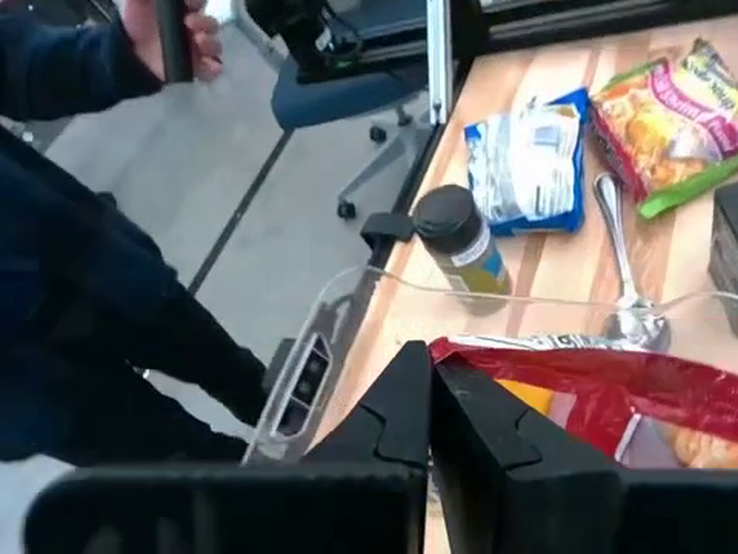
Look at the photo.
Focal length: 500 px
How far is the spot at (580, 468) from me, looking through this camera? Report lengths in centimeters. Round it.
6 centimeters
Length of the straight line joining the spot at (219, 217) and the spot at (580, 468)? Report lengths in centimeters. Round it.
229 centimeters
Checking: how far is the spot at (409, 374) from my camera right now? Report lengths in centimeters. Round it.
9 centimeters
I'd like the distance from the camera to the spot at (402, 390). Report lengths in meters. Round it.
0.08 meters
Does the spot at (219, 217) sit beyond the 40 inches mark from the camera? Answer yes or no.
yes
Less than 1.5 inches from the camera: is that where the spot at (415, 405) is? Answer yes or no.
no
